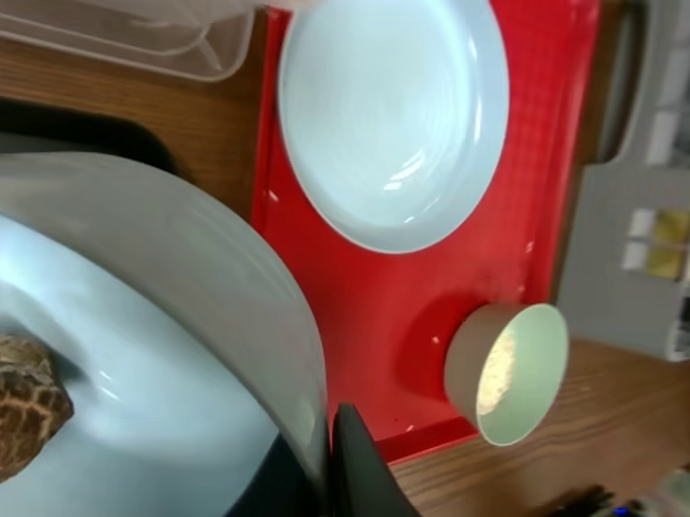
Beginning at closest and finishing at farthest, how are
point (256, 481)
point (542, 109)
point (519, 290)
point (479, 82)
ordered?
point (256, 481), point (479, 82), point (542, 109), point (519, 290)

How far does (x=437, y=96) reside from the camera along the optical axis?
32.0 centimetres

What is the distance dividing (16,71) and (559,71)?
15.54 inches

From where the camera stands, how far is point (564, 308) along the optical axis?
0.47 meters

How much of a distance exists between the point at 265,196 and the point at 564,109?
0.29 m

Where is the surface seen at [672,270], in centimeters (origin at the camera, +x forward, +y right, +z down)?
(40.4, 27.8, 1.0)

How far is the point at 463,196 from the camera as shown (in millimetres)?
338

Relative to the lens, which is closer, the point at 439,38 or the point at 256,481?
the point at 256,481

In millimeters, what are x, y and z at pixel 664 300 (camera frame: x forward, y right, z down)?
(404, 273, 36)

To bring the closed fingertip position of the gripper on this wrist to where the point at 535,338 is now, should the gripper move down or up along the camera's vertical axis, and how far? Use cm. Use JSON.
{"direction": "down", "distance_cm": 3.6}

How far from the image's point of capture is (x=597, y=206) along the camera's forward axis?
1.474 ft

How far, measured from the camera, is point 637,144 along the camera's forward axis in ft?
1.39

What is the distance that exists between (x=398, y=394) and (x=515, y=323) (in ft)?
0.42

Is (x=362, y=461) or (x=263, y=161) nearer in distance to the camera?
(x=362, y=461)

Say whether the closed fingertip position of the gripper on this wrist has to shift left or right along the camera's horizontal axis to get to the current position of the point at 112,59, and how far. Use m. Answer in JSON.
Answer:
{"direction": "left", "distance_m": 0.100}

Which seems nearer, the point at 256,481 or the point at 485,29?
the point at 256,481

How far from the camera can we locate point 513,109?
376mm

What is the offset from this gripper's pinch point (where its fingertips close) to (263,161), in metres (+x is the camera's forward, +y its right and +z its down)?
(0.160, -0.040, -0.087)

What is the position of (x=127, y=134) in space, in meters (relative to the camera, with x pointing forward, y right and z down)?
(0.218, -0.104, -0.059)

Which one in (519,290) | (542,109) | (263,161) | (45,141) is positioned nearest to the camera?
(45,141)

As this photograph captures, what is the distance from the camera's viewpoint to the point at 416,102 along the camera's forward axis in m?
0.31

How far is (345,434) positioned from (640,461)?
32.45 inches

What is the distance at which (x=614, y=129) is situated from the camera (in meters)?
0.45

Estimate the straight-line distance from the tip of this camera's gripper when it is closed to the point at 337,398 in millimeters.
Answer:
235

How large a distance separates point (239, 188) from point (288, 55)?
74 millimetres

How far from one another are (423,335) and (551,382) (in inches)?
5.46

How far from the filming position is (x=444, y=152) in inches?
13.19
